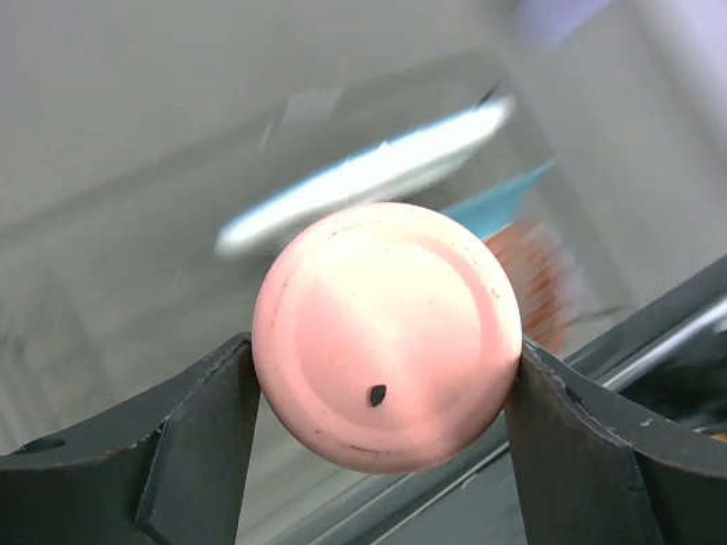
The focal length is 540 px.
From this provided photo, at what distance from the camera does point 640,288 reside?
56.4cm

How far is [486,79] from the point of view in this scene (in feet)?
1.89

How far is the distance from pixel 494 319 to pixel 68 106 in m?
0.45

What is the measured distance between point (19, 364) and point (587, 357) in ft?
1.61

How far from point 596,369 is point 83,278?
1.542ft

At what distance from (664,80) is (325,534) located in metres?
0.65

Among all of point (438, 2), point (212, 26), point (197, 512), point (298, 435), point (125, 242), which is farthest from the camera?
point (438, 2)

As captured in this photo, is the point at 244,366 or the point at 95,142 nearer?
the point at 244,366

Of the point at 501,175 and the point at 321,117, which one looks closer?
the point at 321,117

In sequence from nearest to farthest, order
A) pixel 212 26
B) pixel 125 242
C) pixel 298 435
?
pixel 298 435, pixel 125 242, pixel 212 26

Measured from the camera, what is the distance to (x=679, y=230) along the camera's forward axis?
0.60 m

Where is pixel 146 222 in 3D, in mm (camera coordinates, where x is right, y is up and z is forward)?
(-176, 41, 440)

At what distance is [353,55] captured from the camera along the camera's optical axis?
0.54 meters

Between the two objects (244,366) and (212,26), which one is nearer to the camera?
(244,366)

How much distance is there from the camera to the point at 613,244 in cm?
56.8

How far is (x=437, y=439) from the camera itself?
11.6 centimetres

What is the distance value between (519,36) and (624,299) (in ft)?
1.03

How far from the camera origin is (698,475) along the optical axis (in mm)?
53

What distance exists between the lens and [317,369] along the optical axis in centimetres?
11.8

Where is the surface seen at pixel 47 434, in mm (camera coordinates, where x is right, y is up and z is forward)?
(-225, -115, 384)

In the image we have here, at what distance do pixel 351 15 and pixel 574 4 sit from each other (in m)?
0.22

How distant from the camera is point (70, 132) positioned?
0.44 m

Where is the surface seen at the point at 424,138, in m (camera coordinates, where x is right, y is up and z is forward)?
(0.036, 0.079, 0.315)
